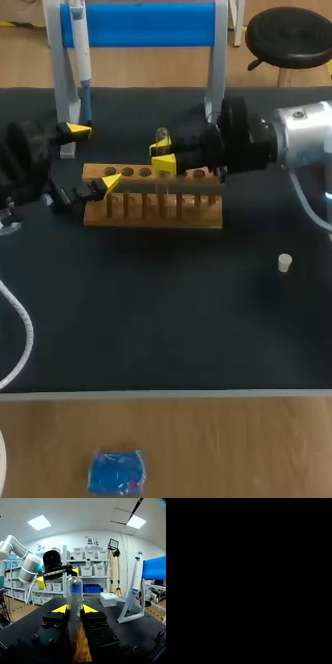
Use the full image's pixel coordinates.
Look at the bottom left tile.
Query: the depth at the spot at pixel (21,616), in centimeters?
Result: Close to 116.5cm.
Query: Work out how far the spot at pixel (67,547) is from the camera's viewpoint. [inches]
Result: That's 90.2in.
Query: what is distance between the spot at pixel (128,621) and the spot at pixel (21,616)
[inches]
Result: Roughly 81.9in in a straight line.
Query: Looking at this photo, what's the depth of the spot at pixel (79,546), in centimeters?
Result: Roughly 226.8cm from the viewpoint.
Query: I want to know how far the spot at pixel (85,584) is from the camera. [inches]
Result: It's roughly 90.9in from the lens.
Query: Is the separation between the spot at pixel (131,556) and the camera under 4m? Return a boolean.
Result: True
